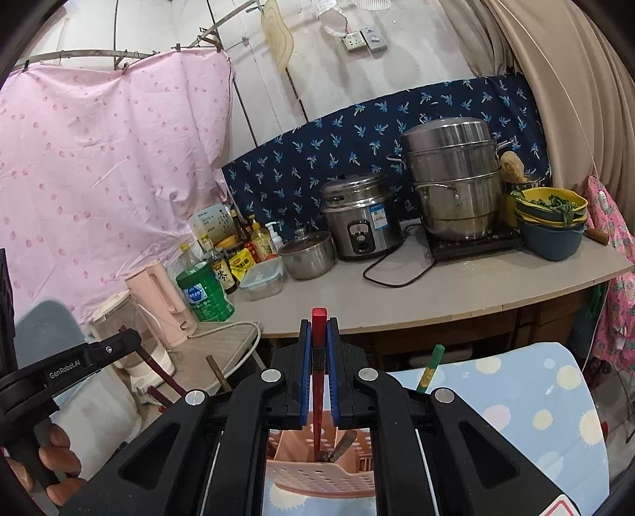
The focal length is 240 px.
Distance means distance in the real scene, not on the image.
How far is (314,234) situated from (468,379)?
2.060 ft

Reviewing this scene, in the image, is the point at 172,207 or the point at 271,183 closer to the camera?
the point at 172,207

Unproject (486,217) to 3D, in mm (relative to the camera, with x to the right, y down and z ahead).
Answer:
(437, -128, 526)

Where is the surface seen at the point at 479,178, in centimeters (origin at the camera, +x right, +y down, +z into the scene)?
(39.0, -21.4, 47.8)

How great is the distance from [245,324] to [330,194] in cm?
45.7

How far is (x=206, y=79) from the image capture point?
2.666 ft

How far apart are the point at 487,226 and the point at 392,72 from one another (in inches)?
29.91

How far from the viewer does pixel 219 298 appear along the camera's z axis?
0.70 m

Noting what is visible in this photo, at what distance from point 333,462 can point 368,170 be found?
93.6 centimetres

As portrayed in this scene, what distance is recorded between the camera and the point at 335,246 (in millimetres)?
835

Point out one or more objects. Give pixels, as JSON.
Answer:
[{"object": "red chopstick", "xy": [317, 381]}, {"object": "blue dotted cloth", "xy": [535, 416]}]

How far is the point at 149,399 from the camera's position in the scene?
1.263ft

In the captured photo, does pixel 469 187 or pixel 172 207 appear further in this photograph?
pixel 172 207

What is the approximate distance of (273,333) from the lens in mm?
583

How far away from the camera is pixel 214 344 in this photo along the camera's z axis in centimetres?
55.7

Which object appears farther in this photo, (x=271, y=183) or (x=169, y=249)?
(x=271, y=183)

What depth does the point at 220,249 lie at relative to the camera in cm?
94.2

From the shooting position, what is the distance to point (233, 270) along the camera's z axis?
913mm
